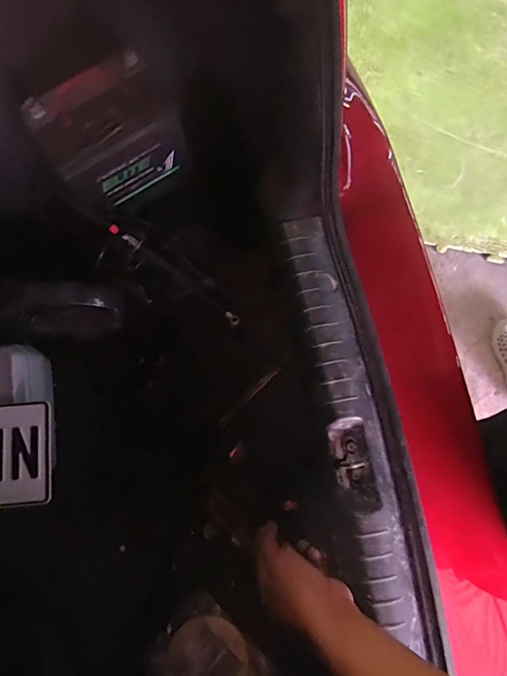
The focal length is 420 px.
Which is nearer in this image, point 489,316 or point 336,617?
point 336,617

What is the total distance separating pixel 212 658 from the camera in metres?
0.635

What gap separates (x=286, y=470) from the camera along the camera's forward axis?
681mm

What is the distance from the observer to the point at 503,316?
1.257 metres

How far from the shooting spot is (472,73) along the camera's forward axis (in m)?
1.436

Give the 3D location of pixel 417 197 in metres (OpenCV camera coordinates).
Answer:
(0.544, -0.465, 1.394)

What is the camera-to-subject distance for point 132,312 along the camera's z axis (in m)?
0.730

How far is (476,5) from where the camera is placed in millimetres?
1503

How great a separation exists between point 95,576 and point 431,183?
4.542ft

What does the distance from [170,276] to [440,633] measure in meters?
0.618

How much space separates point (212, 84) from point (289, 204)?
0.198 meters

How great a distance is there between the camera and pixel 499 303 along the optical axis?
127.4 centimetres

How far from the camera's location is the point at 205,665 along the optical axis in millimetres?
631

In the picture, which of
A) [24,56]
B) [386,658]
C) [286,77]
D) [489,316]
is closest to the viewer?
[386,658]

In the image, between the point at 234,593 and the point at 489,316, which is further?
the point at 489,316

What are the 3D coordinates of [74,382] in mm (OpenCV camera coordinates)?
(-307, 77, 723)

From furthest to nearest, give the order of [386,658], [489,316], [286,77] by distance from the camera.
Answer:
1. [489,316]
2. [286,77]
3. [386,658]

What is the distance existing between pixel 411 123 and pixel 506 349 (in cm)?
79.6

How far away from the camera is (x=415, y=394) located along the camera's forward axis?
0.628 meters

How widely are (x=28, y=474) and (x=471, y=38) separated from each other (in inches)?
73.83

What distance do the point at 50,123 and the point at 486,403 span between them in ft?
4.061

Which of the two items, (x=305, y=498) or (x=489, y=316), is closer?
(x=305, y=498)

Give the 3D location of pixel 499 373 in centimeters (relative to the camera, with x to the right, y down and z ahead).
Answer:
(72.0, 10.4, 123.1)
